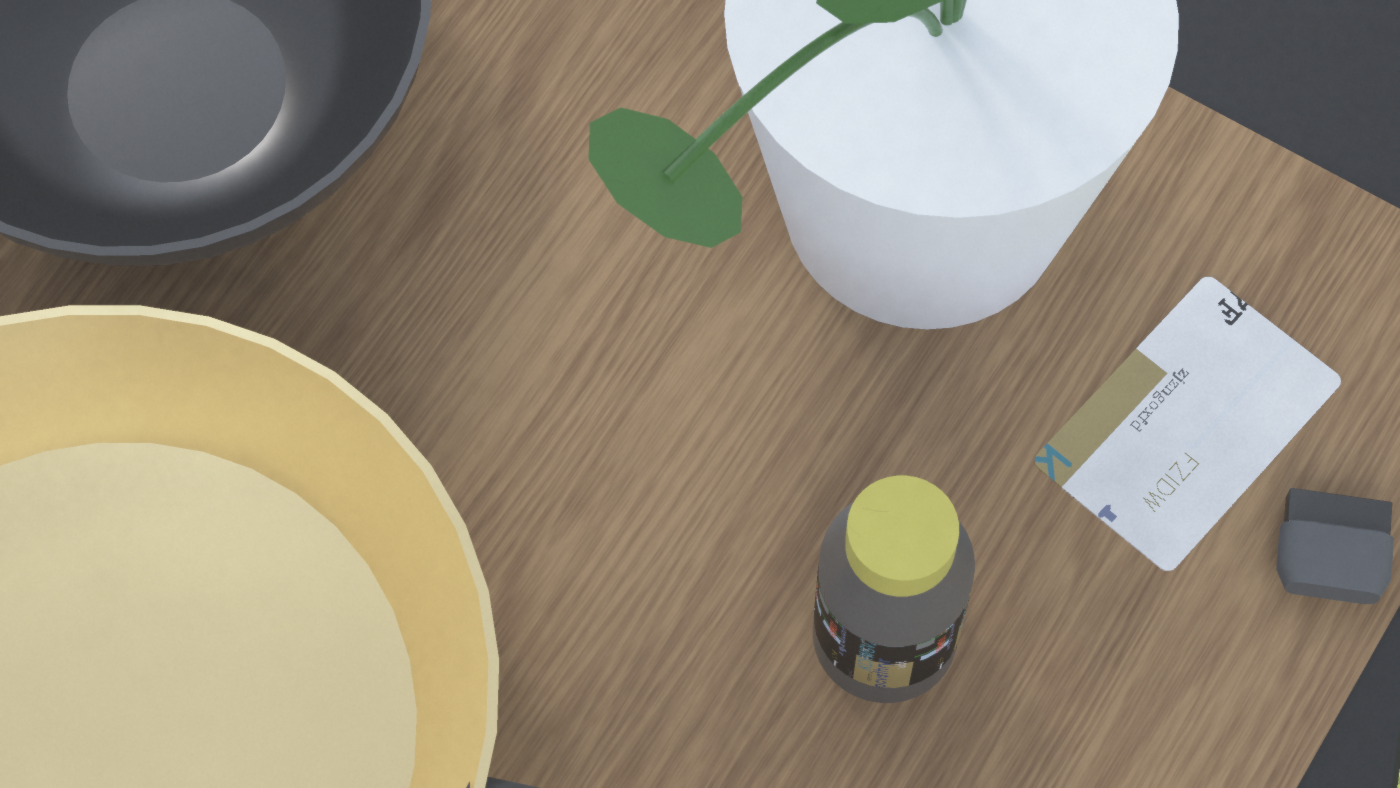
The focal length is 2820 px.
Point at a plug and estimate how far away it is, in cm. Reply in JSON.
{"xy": [1335, 546], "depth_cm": 83.3}
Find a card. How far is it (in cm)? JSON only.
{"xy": [1187, 423], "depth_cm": 86.2}
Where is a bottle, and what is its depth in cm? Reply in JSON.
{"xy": [892, 590], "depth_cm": 75.7}
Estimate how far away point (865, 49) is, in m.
0.784
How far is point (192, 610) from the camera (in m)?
0.837
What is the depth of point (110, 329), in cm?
83.3
